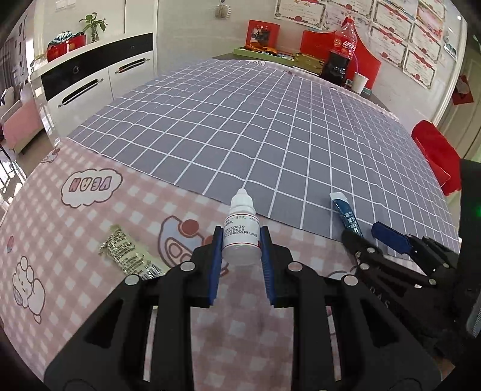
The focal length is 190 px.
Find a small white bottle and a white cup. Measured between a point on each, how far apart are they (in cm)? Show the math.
Small white bottle: at (241, 244), depth ≈ 9.8 cm
White cup: at (359, 80), depth ≈ 60.5 cm
Gap across the image ≈ 72.5 cm
Depth gap = 60.5 − 9.8 = 50.7 cm
Straight-line distance = √(gap across the image² + depth gap²) = √(72.5² + 50.7²) = 88.5 cm
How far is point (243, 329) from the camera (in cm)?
10.5
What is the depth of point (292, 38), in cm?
78.1
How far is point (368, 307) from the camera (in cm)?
4.6
